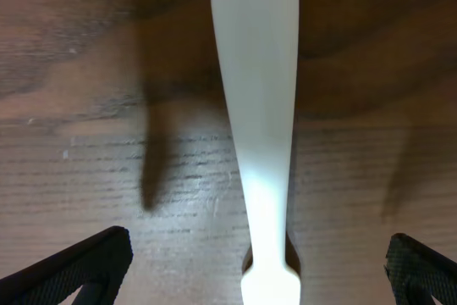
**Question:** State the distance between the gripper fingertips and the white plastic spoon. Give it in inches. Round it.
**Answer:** Measured at the fingertips, my distance to the white plastic spoon is 3in.

